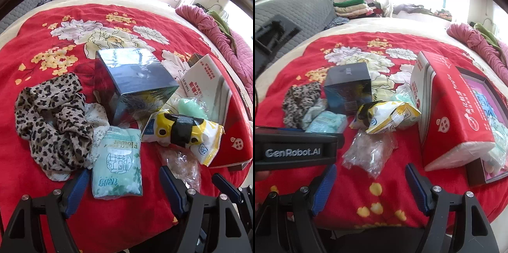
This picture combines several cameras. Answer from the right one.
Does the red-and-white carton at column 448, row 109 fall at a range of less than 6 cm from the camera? no
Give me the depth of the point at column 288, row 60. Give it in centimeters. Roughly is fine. About 39 cm.
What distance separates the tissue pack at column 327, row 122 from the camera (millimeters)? The tissue pack at column 327, row 122 sits about 164 mm away.
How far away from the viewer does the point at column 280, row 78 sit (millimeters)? The point at column 280, row 78 sits about 264 mm away.
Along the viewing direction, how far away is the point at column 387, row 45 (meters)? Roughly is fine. Maybe 0.39 m.
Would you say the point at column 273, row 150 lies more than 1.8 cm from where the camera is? yes
